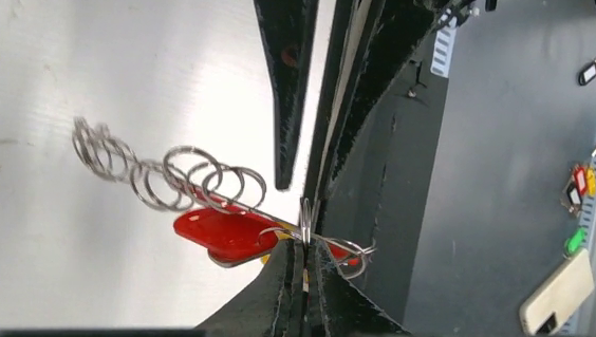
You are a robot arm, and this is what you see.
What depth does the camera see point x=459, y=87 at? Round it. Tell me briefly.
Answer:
Maybe 0.52 meters.
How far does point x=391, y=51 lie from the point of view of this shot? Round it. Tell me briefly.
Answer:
Looks like 0.12 meters.
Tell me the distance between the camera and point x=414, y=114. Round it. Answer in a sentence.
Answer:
The depth is 0.48 meters.
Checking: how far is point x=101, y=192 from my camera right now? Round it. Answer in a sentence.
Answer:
I'd estimate 0.33 meters.
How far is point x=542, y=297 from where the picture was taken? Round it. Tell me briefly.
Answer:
0.61 meters from the camera.
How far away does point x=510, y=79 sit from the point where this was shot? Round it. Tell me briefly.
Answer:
Close to 0.56 meters.
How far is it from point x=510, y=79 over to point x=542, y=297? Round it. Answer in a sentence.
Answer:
They're about 0.30 meters apart.
